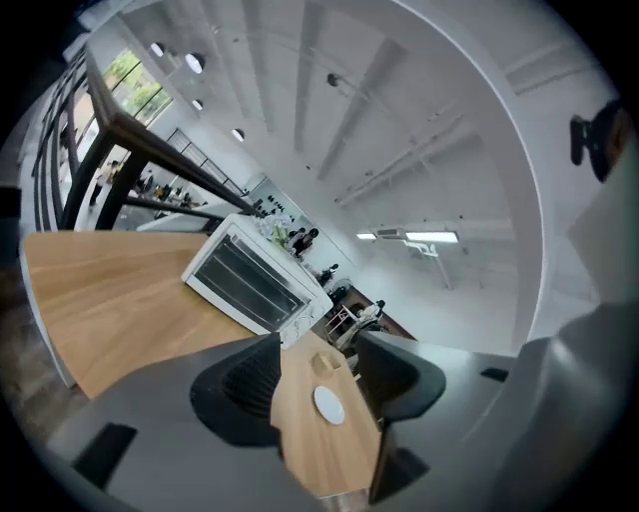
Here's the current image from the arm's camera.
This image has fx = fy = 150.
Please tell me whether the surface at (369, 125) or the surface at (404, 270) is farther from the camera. the surface at (404, 270)
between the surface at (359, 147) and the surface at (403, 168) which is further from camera the surface at (359, 147)
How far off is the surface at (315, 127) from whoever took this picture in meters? 3.59 metres
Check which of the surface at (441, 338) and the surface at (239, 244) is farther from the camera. the surface at (441, 338)
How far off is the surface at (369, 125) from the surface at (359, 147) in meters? 0.72 metres
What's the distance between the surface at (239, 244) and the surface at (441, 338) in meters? 3.72 metres
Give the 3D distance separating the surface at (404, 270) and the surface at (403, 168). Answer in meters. 3.22 metres
